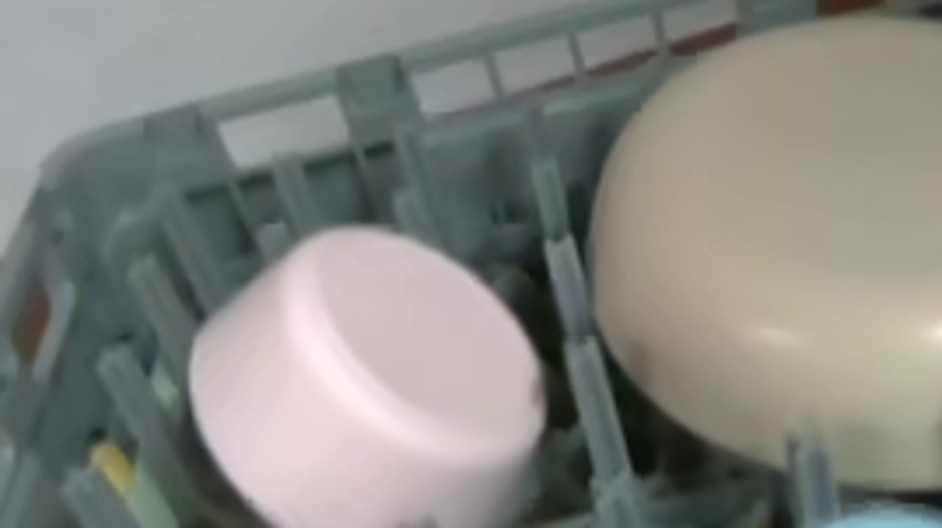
Operator: How wide must the gripper open to fit around the small pink bowl located at <362, 372> (mm)?
Robot: 111
Operator: What distance is the small pink bowl located at <362, 372> from the camera at (mm)?
Robot: 333
